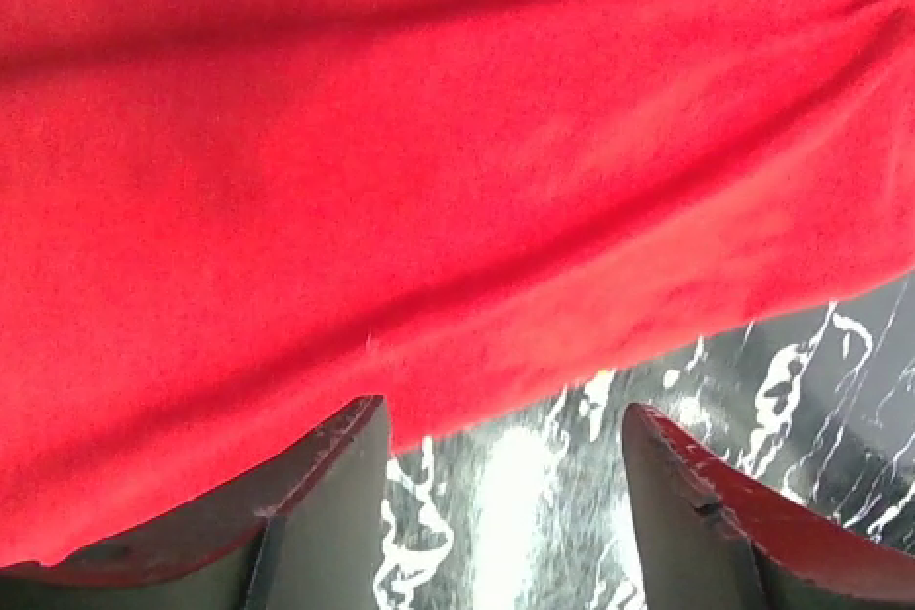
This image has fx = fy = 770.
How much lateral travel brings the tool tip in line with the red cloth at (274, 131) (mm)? left 53 mm
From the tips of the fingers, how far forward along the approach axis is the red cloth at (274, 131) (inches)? 2.4 in
